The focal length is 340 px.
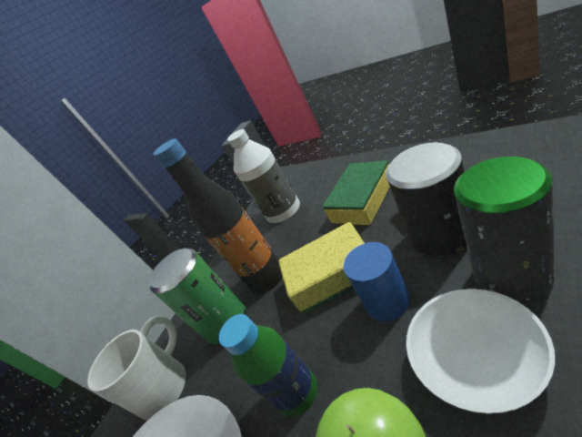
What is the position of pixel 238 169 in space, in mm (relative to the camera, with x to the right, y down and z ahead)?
(-83, -77, 534)

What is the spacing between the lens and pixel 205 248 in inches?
99.23

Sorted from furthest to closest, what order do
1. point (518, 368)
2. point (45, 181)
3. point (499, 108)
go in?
point (499, 108) → point (45, 181) → point (518, 368)

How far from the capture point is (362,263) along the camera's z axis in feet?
1.103

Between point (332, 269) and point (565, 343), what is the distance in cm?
21.4

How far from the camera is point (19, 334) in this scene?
4.368 feet

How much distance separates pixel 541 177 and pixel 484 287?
12.1 cm

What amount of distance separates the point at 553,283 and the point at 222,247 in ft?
1.134

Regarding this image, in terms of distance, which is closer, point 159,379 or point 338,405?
point 338,405

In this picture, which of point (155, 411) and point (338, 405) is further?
point (155, 411)

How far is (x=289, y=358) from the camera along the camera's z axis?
30.4cm

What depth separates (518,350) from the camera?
278 millimetres

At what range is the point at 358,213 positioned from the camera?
1.538ft

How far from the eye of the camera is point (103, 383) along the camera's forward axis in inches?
15.48

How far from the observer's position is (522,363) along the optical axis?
0.270m

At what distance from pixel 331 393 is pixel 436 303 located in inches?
5.25

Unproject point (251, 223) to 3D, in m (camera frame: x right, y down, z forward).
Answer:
(-0.051, 0.007, 0.440)

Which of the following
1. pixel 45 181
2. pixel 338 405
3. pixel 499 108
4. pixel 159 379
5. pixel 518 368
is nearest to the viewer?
pixel 338 405

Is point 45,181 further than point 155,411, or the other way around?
point 45,181

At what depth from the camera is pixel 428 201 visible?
13.14 inches

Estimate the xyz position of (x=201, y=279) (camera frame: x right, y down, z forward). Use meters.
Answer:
(-0.103, 0.071, 0.391)

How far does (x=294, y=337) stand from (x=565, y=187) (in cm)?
35.0

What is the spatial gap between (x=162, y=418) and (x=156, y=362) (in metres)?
0.058
